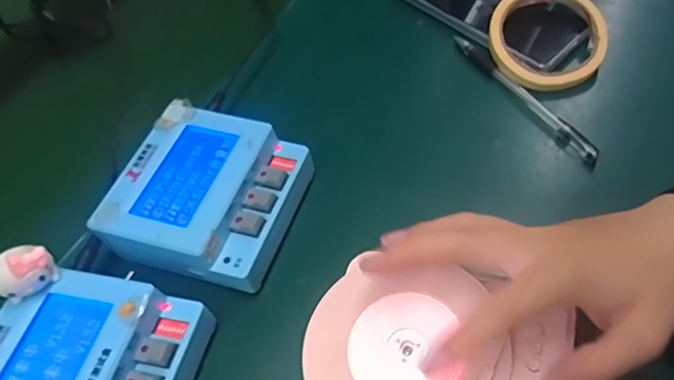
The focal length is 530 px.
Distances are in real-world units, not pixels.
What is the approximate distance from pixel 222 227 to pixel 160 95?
0.866ft

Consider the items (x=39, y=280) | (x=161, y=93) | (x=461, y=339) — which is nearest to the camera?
(x=461, y=339)

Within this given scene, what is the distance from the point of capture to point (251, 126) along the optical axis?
35.6 cm

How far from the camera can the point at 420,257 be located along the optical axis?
24.7 centimetres

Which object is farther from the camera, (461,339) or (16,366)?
(16,366)

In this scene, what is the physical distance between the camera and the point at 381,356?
10.16 inches

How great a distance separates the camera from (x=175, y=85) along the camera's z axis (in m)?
0.54

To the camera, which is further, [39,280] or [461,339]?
[39,280]

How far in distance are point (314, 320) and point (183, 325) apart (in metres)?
0.08

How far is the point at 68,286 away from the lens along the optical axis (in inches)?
12.19

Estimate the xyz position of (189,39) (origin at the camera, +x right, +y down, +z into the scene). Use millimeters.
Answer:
(-134, -141, 532)

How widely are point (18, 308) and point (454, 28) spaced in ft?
1.20

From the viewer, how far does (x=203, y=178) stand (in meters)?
0.34

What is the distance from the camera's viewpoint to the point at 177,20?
0.53 m

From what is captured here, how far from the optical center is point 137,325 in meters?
0.29

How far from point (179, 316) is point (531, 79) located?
0.30 m

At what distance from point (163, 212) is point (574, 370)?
24.6 centimetres

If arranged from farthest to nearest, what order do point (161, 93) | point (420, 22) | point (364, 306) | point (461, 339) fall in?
point (161, 93)
point (420, 22)
point (364, 306)
point (461, 339)

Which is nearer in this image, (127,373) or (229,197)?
(127,373)

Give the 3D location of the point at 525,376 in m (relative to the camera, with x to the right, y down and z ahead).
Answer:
(0.094, 0.093, 0.245)

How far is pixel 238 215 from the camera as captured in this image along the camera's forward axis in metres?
0.33

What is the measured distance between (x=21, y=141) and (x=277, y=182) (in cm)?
30.1

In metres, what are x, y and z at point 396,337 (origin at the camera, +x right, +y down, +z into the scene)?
(0.031, 0.075, 0.262)
